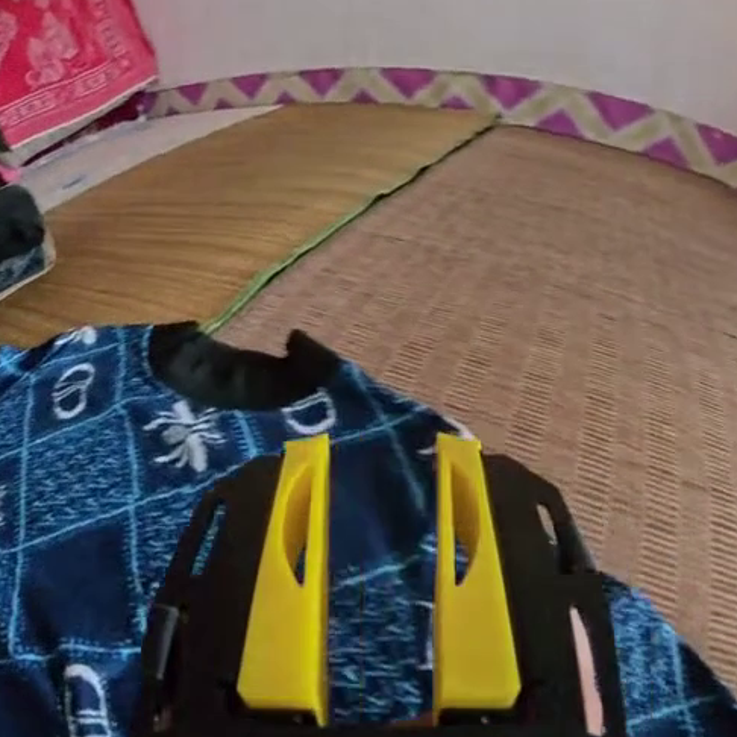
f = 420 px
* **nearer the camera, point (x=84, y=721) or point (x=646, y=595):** point (x=84, y=721)
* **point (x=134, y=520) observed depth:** 32 cm
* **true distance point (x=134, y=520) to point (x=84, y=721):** 17 cm
